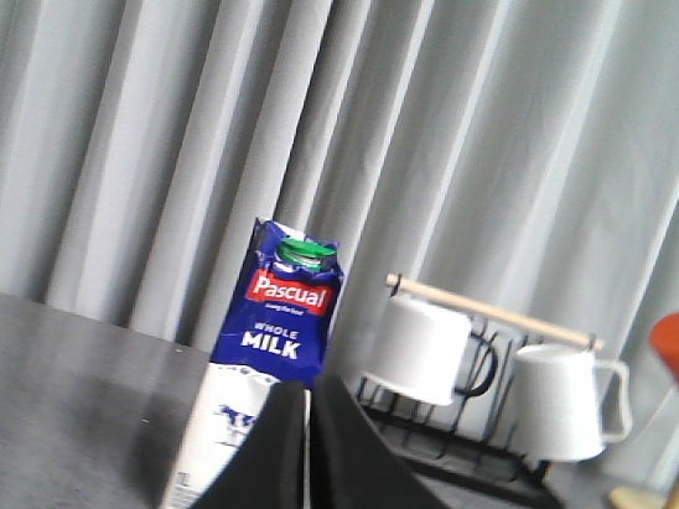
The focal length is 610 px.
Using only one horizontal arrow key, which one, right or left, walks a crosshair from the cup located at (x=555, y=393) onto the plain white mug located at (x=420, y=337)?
Left
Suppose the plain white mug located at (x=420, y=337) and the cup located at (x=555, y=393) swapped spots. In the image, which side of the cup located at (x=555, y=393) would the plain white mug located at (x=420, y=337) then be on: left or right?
Right
